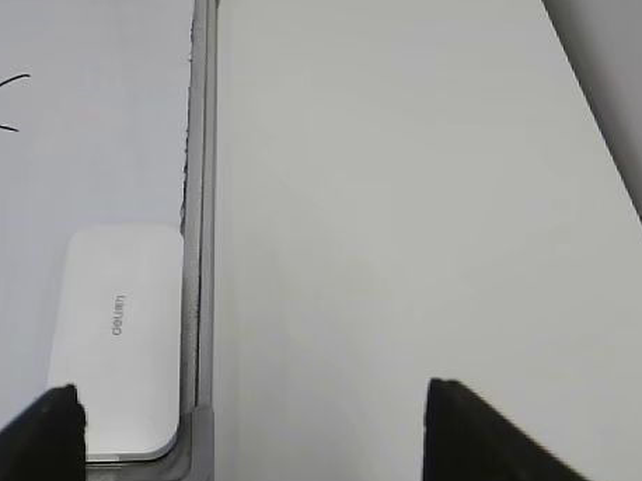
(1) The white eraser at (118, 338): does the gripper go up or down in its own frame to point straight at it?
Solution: To aim directly at the white eraser at (118, 338), the end effector must shift, in its own frame, down.
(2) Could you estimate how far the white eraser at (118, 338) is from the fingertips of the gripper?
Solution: The gap from the gripper tips to the white eraser at (118, 338) is around 23.4 centimeters.
